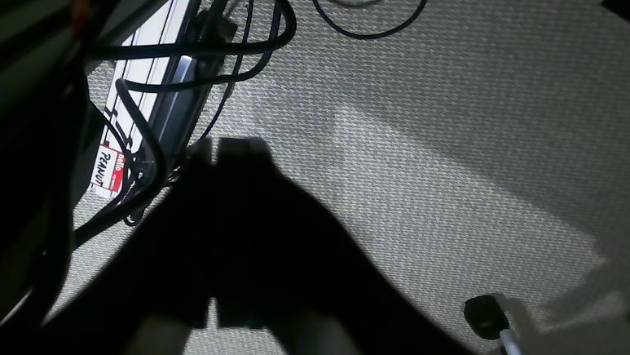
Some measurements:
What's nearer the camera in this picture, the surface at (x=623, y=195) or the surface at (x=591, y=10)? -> the surface at (x=591, y=10)
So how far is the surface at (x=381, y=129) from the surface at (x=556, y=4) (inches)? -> 8.8 inches
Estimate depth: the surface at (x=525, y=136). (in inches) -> 24.4 inches
